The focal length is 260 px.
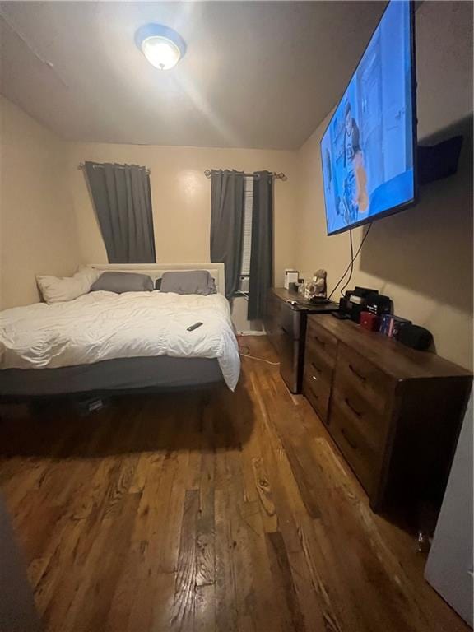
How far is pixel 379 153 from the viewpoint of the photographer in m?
1.19

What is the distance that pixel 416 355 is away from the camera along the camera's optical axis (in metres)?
1.24

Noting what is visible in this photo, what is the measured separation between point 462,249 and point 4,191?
3257mm

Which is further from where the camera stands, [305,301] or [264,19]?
[305,301]

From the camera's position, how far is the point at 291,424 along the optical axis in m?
1.83

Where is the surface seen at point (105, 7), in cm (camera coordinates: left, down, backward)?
(68, -159, -132)

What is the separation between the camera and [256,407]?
2018 mm

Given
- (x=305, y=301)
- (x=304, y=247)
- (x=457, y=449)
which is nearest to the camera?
(x=457, y=449)

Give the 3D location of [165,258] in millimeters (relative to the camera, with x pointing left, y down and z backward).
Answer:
(944, -758, -3406)

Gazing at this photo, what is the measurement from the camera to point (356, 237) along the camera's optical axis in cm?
199

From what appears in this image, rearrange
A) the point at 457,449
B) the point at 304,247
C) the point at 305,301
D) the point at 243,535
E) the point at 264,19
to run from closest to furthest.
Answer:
the point at 457,449 → the point at 243,535 → the point at 264,19 → the point at 305,301 → the point at 304,247

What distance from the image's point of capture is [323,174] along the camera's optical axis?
6.75ft

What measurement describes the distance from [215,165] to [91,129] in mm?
1356

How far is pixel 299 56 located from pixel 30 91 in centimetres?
212

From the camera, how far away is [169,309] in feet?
6.95

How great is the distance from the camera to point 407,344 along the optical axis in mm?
1350

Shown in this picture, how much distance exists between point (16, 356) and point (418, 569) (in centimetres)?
218

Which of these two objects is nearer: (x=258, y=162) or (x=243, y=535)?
(x=243, y=535)

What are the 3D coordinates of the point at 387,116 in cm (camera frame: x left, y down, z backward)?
(-64, -85, -109)

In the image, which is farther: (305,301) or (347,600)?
(305,301)

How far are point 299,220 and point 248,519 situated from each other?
309cm

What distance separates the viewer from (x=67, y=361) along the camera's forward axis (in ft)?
4.98

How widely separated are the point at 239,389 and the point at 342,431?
97cm
